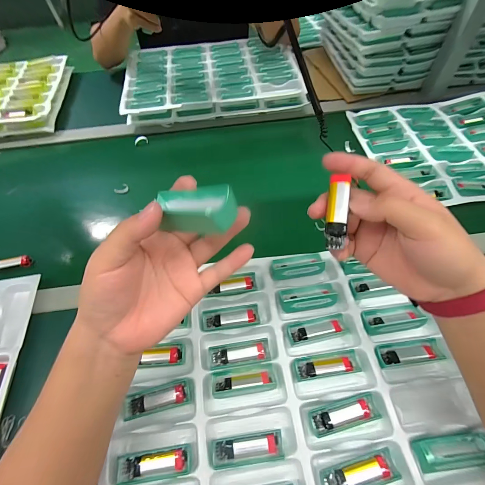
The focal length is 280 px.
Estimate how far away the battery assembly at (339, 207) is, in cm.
23.7
